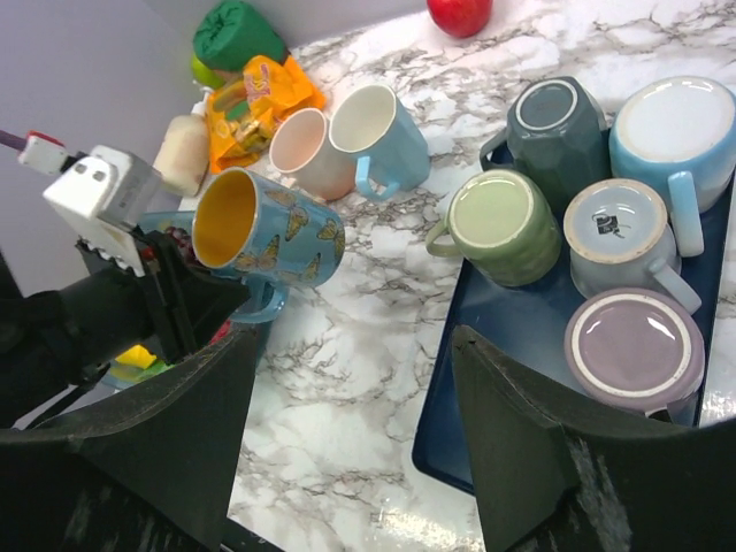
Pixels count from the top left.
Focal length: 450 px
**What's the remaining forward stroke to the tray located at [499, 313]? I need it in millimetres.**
Close to 175 millimetres.

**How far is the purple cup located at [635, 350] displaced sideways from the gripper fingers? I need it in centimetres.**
It's 18.3 centimetres right.

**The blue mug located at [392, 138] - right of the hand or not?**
Yes

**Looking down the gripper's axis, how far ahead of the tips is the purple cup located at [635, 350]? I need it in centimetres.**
About 7.3 centimetres along the axis.

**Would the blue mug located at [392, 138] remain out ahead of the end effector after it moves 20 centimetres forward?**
Yes

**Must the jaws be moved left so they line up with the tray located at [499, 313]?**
No

